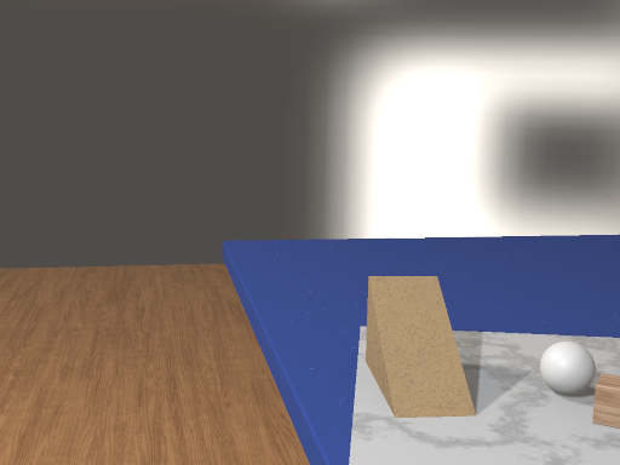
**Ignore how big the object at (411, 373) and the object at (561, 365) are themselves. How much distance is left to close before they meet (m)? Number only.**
0.067

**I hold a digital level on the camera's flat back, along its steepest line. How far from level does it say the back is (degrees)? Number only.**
80

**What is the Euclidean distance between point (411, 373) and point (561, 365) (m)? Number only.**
0.118

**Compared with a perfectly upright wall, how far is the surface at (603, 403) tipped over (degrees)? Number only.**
0

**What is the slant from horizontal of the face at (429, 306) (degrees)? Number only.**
32

